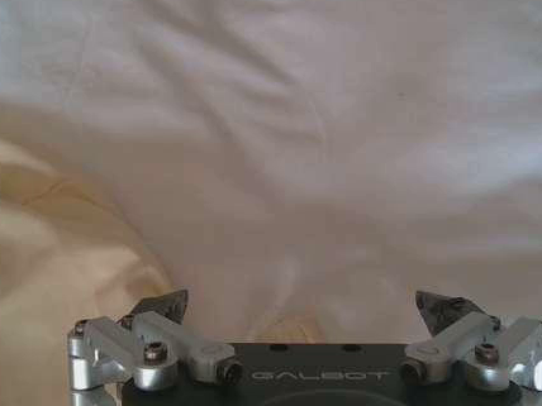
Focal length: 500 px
The spot at 366,65 closer than the spot at 42,318? Answer yes or no. Answer: no
The spot at 103,254 closer than the spot at 312,5? Answer yes or no. Answer: yes
The spot at 347,227 closer than the spot at 70,66? Answer yes or no. Answer: yes
Let me know the depth of the spot at 70,167. Give it in meters. Tell me briefly. Answer: In this image, the depth of the spot at 70,167 is roughly 0.309 m.
Length of the straight line joining the spot at 70,66 and the spot at 347,227, in meters? Tell me briefly. Answer: The straight-line distance between the spot at 70,66 and the spot at 347,227 is 0.227 m.
